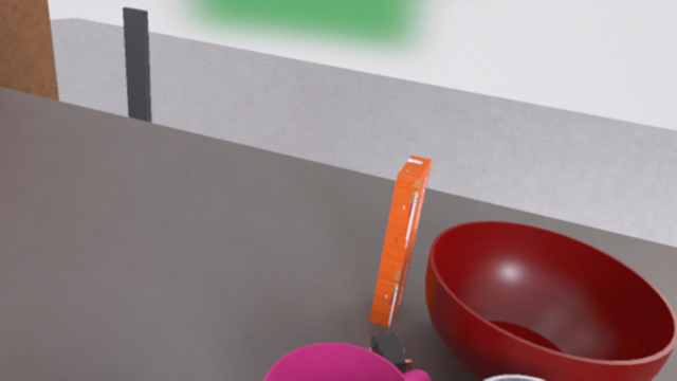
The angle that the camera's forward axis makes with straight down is 66 deg.
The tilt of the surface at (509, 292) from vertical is 42 deg.
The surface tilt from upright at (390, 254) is 0 deg.
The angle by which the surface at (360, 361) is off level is 90 deg.
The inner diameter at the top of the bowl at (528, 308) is 19 cm.
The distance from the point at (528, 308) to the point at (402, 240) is 17 cm.
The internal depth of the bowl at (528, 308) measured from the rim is 9 cm.
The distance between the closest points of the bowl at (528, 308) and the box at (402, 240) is 2 cm.
